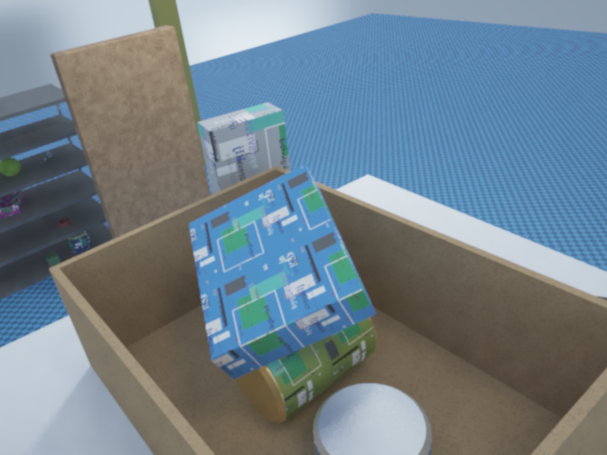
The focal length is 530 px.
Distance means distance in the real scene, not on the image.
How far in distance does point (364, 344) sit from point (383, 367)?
47 mm

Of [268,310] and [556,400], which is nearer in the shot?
[268,310]

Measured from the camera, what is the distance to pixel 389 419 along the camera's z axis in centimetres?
38.7

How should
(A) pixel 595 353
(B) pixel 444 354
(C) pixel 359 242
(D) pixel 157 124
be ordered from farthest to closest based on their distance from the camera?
1. (D) pixel 157 124
2. (C) pixel 359 242
3. (B) pixel 444 354
4. (A) pixel 595 353

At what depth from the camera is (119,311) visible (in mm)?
508

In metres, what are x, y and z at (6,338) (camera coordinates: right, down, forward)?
(-1.065, 0.401, 1.833)

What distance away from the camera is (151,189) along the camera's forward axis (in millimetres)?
1812

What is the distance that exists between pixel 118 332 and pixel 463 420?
12.91 inches

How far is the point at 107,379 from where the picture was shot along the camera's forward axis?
456 mm

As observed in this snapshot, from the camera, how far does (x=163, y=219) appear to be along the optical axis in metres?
0.51

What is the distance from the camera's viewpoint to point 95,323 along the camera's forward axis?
1.255 ft

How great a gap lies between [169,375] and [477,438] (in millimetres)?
273

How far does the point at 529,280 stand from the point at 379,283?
163 mm

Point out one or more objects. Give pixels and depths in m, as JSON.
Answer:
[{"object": "box", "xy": [274, 274], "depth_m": 0.394}]

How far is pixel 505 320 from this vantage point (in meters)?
0.42

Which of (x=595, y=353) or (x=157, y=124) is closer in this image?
(x=595, y=353)

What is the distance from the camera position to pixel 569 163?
8.327 ft

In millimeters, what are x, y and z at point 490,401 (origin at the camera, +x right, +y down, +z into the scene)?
(152, 141, 436)
